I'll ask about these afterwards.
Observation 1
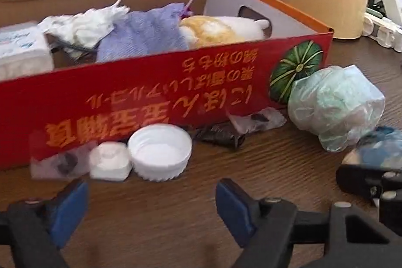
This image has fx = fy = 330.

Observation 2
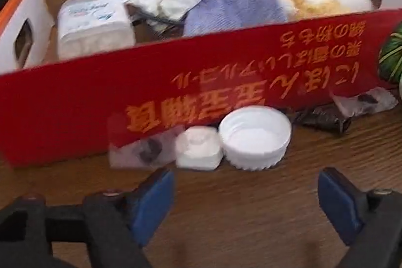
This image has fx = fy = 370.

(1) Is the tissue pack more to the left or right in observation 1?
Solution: left
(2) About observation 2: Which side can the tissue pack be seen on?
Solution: left
